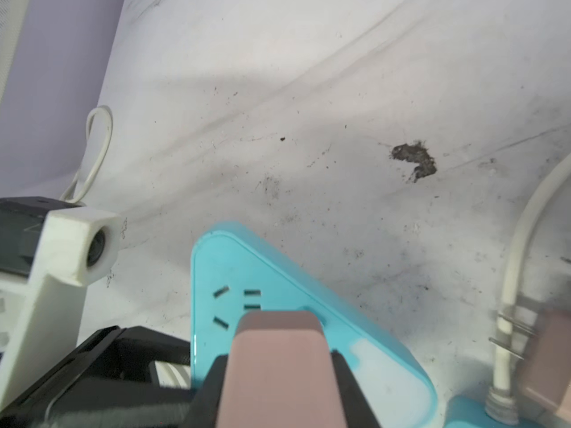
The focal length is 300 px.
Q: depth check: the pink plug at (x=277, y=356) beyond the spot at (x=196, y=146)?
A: no
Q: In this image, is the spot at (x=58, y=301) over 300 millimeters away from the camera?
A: no
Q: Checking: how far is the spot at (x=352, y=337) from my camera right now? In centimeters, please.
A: roughly 14.3 centimeters
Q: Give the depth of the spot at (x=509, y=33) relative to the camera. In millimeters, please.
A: roughly 189 millimeters
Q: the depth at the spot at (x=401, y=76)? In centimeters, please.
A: roughly 22.3 centimeters
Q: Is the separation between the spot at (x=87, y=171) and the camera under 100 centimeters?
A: yes
